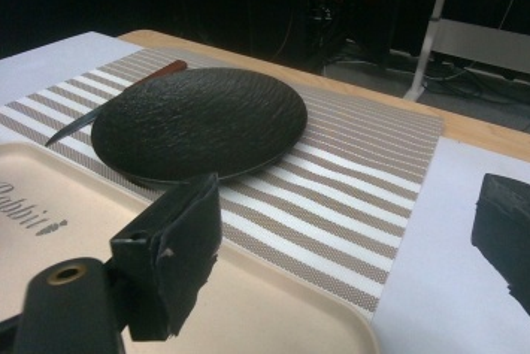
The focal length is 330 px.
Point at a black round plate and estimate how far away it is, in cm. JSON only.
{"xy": [200, 123], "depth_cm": 34.7}
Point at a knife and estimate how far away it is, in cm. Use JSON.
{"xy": [81, 124], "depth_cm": 34.4}
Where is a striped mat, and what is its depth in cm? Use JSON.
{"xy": [335, 190], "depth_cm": 29.1}
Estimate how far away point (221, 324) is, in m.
0.199
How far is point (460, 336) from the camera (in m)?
0.203
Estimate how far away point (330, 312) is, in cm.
20.5
